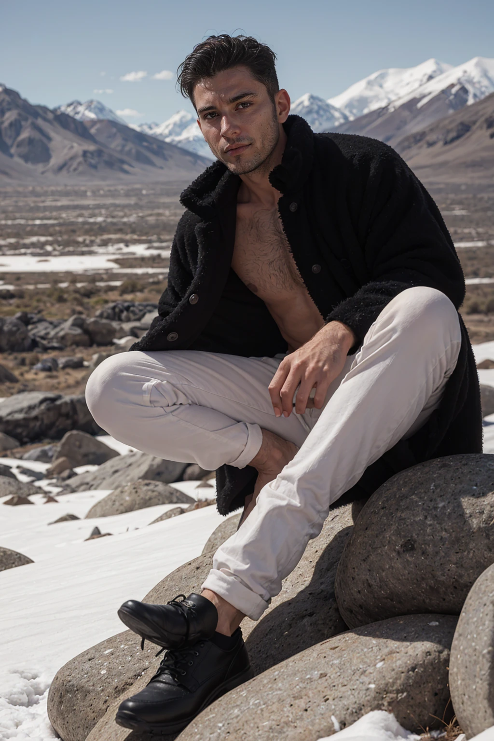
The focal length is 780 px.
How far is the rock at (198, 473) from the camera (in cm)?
697.3
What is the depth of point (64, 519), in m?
5.44
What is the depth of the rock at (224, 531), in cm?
315.4
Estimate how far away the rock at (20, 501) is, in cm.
614.8
